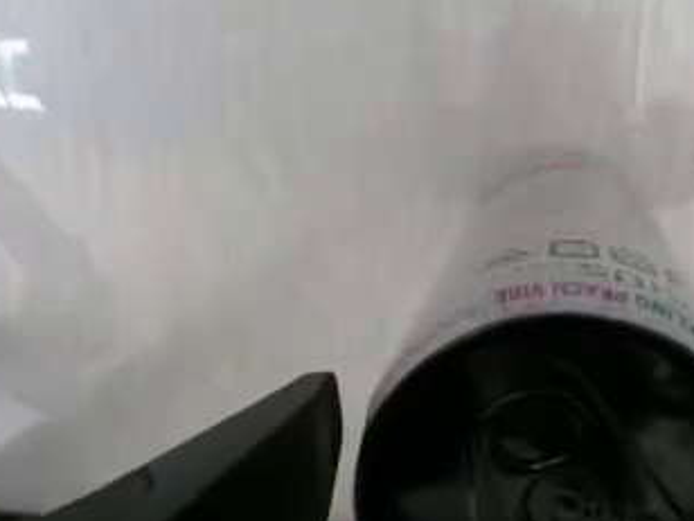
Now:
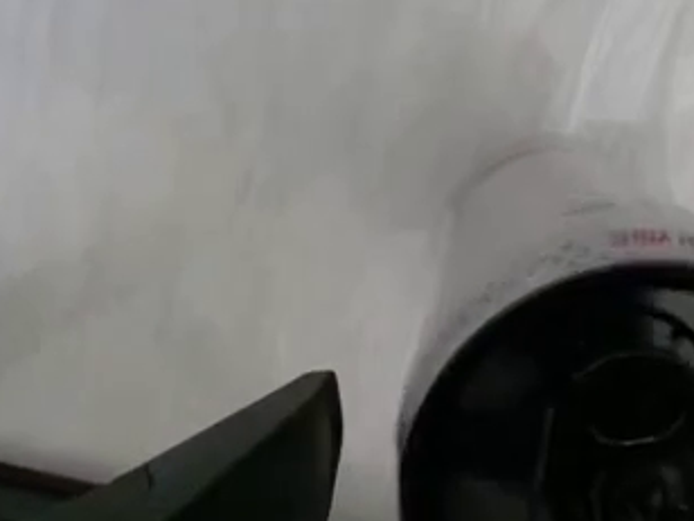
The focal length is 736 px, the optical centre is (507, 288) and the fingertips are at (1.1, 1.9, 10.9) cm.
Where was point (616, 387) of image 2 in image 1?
[519, 421]
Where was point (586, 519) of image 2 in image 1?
out of view
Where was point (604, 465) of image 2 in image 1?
[522, 483]
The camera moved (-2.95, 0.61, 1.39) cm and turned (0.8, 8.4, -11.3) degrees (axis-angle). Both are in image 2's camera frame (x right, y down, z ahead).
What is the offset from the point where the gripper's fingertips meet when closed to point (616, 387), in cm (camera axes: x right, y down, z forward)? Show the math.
Match in image 1: (519, 421)
Lens distortion: small
With the camera's turn undone = (519, 421) rotated by (-0.8, -8.4, 11.3) degrees = (383, 422)
Shift in x = 383 - 616 = -233 px
Pixels from centre = 383 - 507 = -124 px
Depth = (focal length × move right - pixels from centre × move ahead) / shift = (736 × (-2.95) - (-124) × 1.39) / (-233) = (-2171.2 - (-172.36)) / (-233) = -1998.84 / (-233) = 8.6 cm
Right of the camera = (x - centre x) × depth / focal length = (616 - 507) × 8.6 / 736 = 1.3 cm
Down from the camera = (y - centre y) × depth / focal length = (387 - 288) × 8.6 / 736 = 1.2 cm
From the fingertips = (right, down, depth) - fingertips = (1.3, 1.2, 8.6) - (1.1, 1.9, 10.9) = (0.2, -0.7, -2.3) cm
If I closed now, would that point be between the fingertips? maybe
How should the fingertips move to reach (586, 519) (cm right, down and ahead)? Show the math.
Match in image 1: out of view, so can't triangulate
Depth by eye ≈ 9.1 cm
Right of the camera = (x - centre x) × depth / focal length = (586 - 507) × 9.1 / 736 = 1.0 cm
Down from the camera = (y - centre y) × depth / focal length = (519 - 288) × 9.1 / 736 = 2.9 cm
From the fingertips = (right, down, depth) - fingertips = (1.0, 2.9, 9.1) - (1.1, 1.9, 10.9) = (-0.1, 1.0, -1.8) cm
If I closed now, would that point be between the fingertips? yes
